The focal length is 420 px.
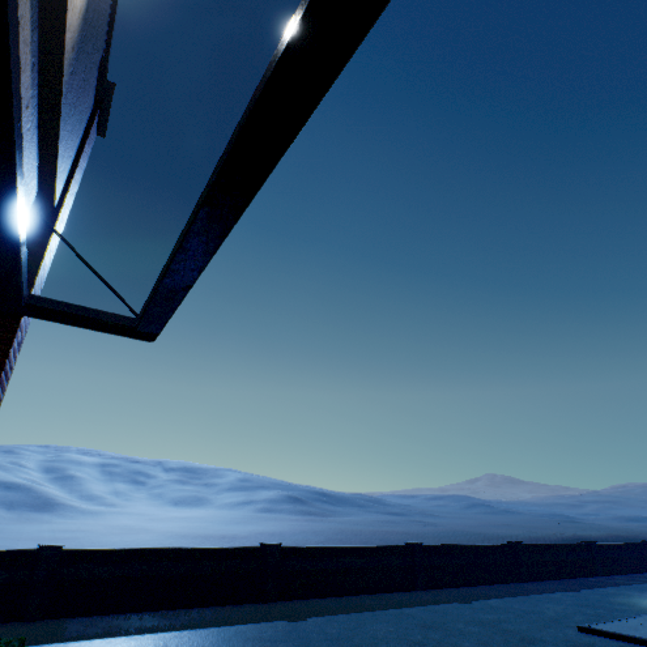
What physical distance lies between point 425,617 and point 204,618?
562 cm

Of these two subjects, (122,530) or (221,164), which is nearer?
(221,164)

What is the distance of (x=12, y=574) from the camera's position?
9.74 meters

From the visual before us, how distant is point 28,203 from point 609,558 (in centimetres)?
2851

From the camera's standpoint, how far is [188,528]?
3096 cm

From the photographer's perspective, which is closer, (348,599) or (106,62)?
(106,62)

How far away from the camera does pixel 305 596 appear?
1309 centimetres

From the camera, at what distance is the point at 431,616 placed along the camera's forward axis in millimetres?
11195

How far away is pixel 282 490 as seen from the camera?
5900cm

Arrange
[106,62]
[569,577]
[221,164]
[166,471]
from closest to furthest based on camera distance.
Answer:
[221,164] < [106,62] < [569,577] < [166,471]

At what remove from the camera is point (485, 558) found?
692 inches

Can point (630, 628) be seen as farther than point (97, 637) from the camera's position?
Yes

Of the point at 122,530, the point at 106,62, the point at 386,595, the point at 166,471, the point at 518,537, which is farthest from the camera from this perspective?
the point at 166,471

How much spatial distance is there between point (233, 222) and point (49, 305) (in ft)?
8.16

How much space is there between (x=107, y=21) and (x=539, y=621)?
14.9m

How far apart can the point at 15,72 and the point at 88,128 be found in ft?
12.7

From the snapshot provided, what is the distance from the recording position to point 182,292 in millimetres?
3599

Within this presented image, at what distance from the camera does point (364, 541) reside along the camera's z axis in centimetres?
2755

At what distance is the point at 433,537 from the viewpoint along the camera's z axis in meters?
31.7

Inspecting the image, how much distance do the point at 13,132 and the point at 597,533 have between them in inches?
1822

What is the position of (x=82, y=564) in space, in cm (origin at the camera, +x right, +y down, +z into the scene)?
(-604, 602, 1049)

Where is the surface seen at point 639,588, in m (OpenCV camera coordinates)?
(12.74, 10.70, 17.19)

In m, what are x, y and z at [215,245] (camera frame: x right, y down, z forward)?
(-0.78, -0.56, 2.97)
